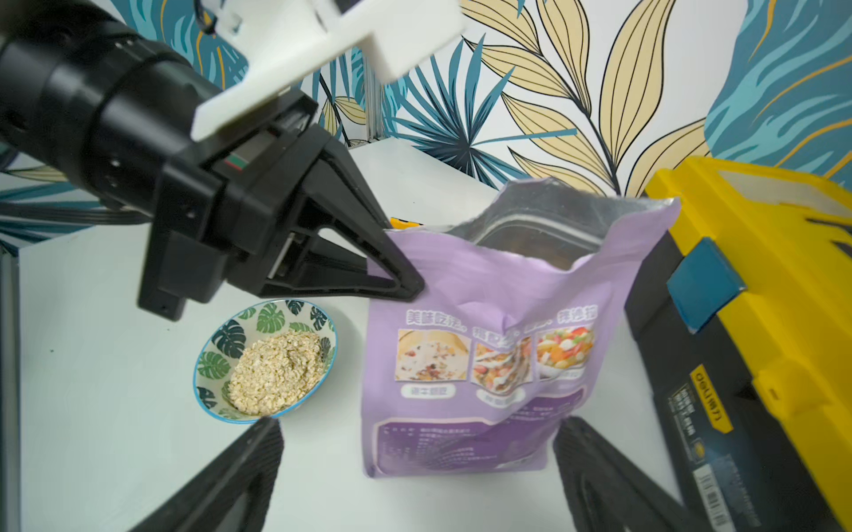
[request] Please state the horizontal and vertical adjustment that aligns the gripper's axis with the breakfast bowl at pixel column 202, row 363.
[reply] Left: 0.196 m / down: 0.109 m.
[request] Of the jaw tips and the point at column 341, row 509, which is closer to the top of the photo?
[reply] The jaw tips.
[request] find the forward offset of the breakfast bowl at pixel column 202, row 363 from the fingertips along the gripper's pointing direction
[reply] Approx. 0.138 m.
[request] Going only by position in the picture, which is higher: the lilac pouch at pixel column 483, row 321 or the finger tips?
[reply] The lilac pouch at pixel column 483, row 321.
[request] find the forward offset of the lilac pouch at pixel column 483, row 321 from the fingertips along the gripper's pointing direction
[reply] Approx. 0.064 m.
